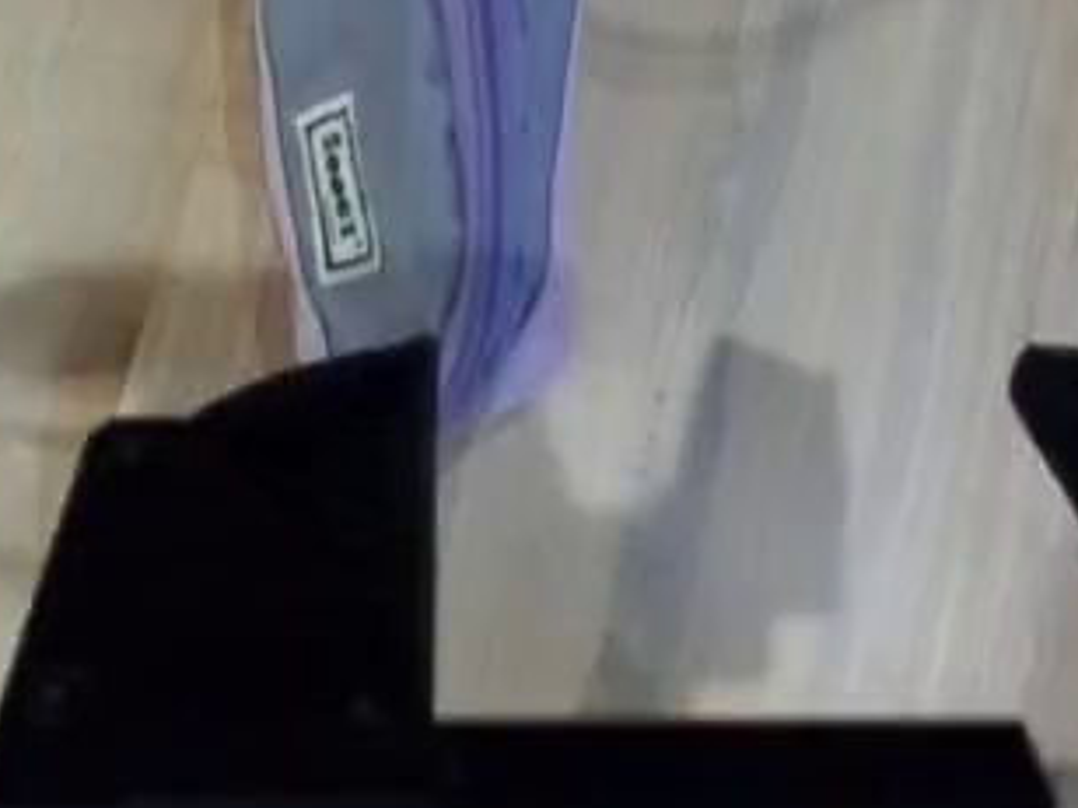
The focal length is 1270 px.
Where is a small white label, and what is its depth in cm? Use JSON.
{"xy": [348, 246], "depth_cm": 28.8}
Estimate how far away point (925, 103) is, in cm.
36.9
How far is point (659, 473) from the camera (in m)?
0.347
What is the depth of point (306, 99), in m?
0.297
